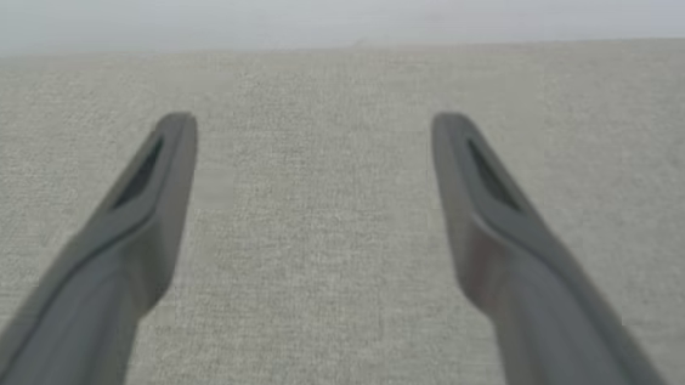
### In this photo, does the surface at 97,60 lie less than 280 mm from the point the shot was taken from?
no

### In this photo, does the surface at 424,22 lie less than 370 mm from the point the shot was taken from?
no

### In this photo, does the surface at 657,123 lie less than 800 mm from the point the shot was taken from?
yes

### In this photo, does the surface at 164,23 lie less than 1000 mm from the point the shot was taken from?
yes

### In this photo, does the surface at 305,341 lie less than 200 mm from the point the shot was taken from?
no

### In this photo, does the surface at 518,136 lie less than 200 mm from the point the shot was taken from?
no

